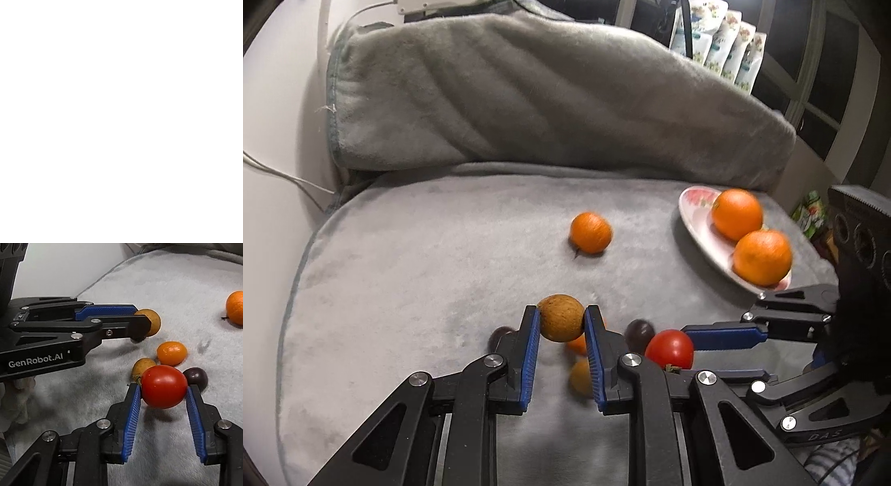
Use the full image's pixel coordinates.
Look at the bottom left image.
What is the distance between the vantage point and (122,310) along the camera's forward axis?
0.543 ft

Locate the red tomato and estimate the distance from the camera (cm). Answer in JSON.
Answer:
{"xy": [164, 386], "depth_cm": 11.8}

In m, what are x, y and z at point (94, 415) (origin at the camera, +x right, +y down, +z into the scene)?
(-0.028, 0.050, 0.176)

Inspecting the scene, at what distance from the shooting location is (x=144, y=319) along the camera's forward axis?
5.65 inches

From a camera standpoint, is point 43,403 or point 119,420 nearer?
point 119,420

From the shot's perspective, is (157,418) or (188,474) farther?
(157,418)

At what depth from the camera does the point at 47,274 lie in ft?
1.011

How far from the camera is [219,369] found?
0.148 metres

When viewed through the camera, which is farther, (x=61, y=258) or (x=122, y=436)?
(x=61, y=258)

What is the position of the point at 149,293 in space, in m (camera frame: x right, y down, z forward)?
(0.040, -0.107, 0.258)

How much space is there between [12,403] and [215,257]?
1.203 feet

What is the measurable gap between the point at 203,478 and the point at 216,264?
0.304 m

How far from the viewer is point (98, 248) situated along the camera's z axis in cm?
33.3

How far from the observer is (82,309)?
6.25 inches

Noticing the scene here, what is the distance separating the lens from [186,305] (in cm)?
21.2

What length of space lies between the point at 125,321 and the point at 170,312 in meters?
0.101

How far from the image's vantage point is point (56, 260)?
30.1 centimetres
